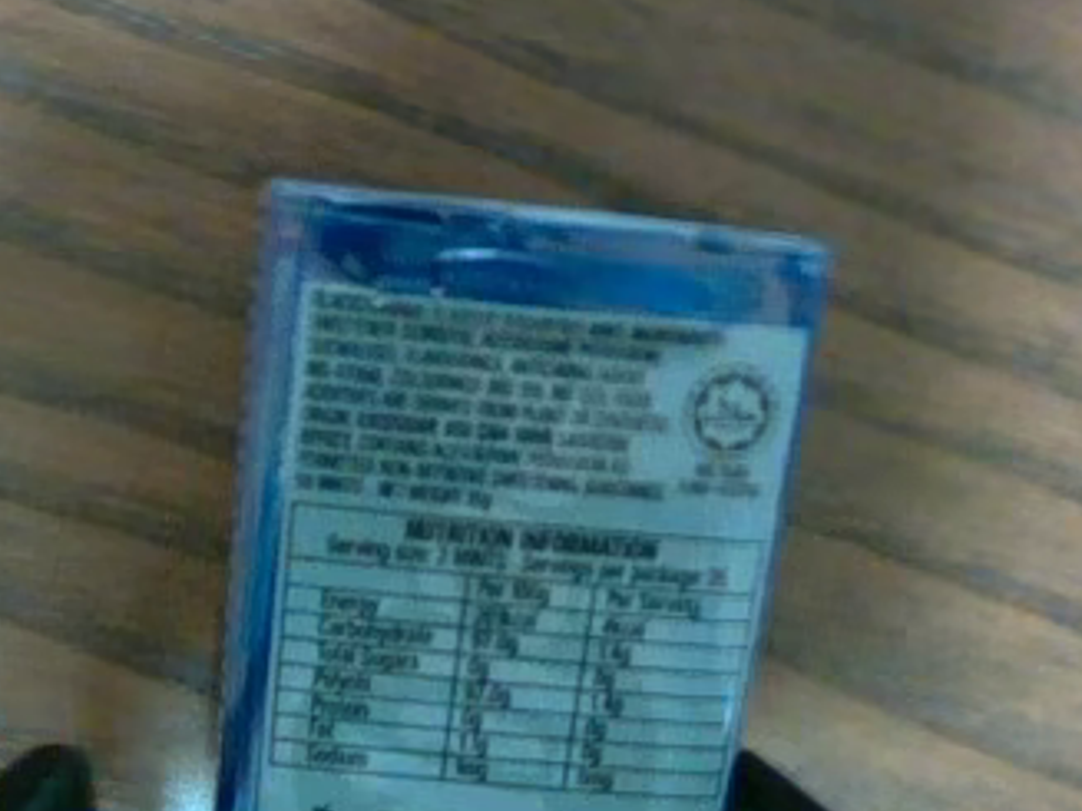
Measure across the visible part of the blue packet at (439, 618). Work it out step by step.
True size ≈ 3.8 cm
Edge pixels: (233, 598), (757, 649)
Apparent size = √((757 − 233)² + (649 − 598)²) = 526 px
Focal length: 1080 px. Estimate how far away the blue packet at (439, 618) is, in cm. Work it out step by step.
Distance from the camera = focal length × true size ÷ apparent size = 1080 × 3.8 ÷ 526 = 7.8 cm
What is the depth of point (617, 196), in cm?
9.4
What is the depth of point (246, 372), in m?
0.096
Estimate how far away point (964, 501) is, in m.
0.101
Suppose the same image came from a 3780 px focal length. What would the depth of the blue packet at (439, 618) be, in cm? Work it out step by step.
Distance from the camera = focal length × true size ÷ apparent size = 3780 × 3.8 ÷ 526 = 27.3 cm
